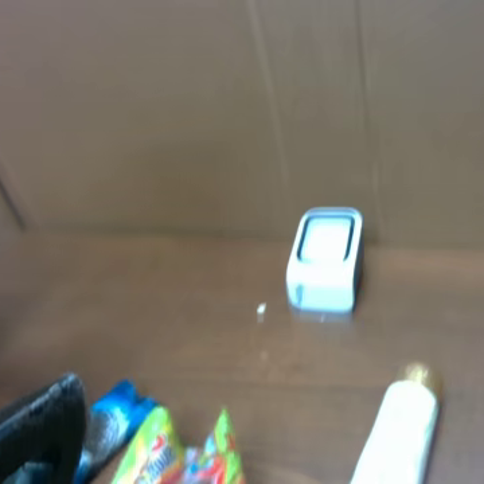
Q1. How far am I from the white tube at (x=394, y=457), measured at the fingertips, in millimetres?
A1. The distance separating the white tube at (x=394, y=457) from the fingertips is 320 millimetres.

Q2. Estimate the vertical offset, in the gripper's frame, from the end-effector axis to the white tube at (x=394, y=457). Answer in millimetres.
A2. For the arm to point straight at the white tube at (x=394, y=457), its up/down shift in gripper coordinates is 247 millimetres down.

